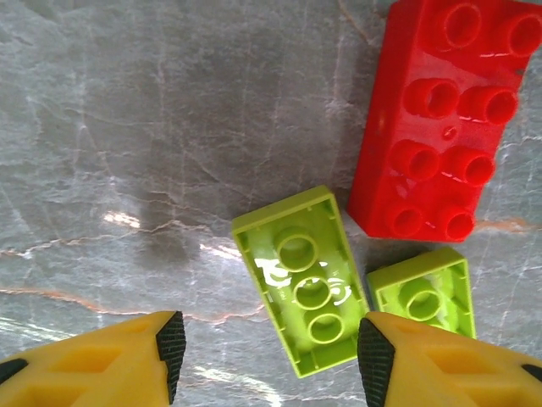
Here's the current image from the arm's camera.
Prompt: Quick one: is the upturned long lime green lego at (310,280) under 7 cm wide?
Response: yes

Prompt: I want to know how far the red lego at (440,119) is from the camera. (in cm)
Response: 8.6 cm

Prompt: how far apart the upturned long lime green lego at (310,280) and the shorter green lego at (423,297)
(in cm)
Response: 4.4 cm

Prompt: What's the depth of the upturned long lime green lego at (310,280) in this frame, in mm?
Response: 111 mm

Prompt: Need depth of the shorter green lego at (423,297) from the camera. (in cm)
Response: 12.0 cm

